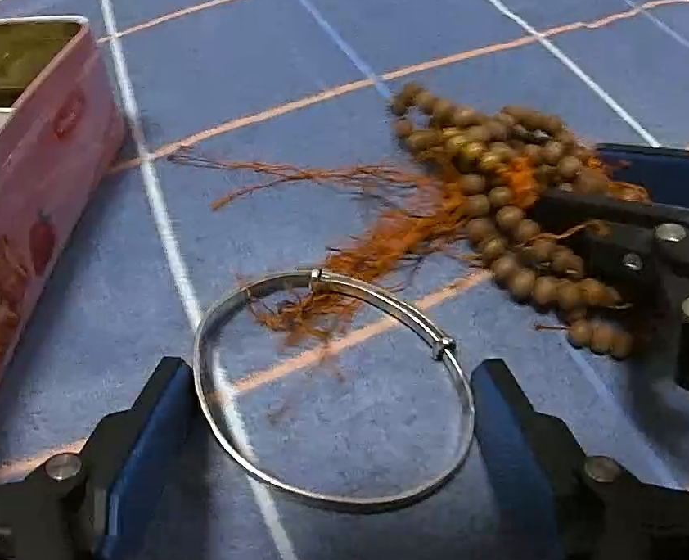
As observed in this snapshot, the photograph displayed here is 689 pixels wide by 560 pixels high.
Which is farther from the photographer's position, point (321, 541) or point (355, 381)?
point (355, 381)

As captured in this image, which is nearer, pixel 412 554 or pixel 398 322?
pixel 412 554

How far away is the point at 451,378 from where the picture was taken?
5.01 inches

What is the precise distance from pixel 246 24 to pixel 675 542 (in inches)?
9.25

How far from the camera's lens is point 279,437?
11.9cm

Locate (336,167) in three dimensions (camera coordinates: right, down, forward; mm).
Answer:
(-2, -37, 163)

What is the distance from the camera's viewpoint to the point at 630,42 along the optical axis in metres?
0.209

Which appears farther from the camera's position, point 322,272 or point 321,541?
point 322,272

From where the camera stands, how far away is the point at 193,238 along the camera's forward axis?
146 millimetres

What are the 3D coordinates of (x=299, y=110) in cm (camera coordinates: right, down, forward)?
(-1.6, -6.2, 17.6)

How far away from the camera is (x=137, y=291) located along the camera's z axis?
0.137 meters

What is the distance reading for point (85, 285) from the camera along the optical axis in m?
0.136

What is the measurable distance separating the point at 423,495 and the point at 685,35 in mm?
278

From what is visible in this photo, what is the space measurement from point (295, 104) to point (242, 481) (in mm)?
130

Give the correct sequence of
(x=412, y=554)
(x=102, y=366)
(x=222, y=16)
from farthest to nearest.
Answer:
(x=222, y=16)
(x=102, y=366)
(x=412, y=554)

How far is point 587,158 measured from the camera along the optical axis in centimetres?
14.5

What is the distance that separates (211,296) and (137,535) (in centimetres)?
7.4

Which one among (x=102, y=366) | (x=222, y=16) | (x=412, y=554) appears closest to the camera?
(x=412, y=554)

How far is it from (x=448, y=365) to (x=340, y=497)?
1.71 inches

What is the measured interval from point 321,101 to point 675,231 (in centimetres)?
13.0

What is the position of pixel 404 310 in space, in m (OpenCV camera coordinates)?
(0.016, 0.008, 0.136)

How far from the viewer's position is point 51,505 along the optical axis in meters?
0.065

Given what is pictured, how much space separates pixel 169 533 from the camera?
0.338 feet
